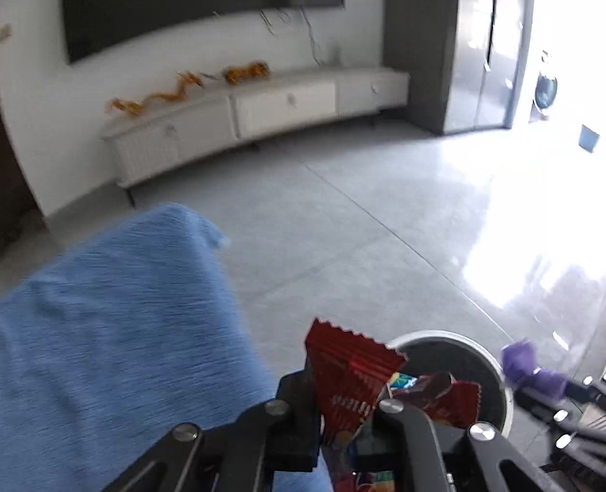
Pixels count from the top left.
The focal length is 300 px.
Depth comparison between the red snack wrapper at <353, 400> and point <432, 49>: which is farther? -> Probably point <432, 49>.
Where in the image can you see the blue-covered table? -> <94, 332>
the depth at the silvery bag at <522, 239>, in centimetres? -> I'd need a view that shows the silvery bag, and this one doesn't.
